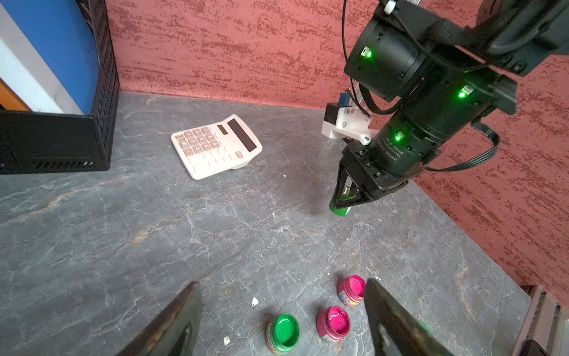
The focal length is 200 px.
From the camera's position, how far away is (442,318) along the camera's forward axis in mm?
337

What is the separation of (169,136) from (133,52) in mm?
207

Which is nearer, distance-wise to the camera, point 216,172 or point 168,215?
point 168,215

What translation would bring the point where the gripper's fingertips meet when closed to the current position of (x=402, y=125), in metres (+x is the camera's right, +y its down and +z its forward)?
(0.123, -0.099, 0.110)

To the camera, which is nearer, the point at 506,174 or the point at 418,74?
the point at 418,74

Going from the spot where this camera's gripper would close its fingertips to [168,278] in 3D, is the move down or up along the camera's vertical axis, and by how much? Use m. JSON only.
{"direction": "down", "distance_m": 0.065}

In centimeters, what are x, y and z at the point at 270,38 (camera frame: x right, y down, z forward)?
(-3.2, -34.4, 53.1)

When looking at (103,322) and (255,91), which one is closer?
(103,322)

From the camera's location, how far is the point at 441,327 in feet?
1.069

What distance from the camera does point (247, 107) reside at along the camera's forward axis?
581 millimetres

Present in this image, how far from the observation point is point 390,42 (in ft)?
0.560

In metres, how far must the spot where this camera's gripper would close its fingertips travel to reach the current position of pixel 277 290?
0.205

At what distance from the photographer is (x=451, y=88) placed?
16.5 centimetres

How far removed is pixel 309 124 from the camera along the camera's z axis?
2.122 feet

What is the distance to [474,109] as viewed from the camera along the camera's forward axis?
16.2cm

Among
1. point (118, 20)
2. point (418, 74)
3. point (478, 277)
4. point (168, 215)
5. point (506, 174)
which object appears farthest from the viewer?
point (506, 174)

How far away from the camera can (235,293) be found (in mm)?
255

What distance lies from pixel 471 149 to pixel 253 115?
62.3 cm

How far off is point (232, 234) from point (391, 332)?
0.866 feet

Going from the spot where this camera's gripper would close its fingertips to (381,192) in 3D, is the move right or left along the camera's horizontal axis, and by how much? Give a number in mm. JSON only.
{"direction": "right", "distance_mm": 113}

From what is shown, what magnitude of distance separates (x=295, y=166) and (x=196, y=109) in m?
0.274

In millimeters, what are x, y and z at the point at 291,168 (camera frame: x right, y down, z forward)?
(22, -18, 467)

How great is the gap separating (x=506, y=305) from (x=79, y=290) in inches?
28.11

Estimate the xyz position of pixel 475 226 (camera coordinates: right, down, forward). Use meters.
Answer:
(0.558, 0.135, 0.577)

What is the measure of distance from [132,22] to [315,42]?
453 millimetres

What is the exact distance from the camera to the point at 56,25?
27.0 centimetres

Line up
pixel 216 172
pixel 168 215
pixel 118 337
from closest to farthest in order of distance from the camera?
pixel 118 337 < pixel 168 215 < pixel 216 172
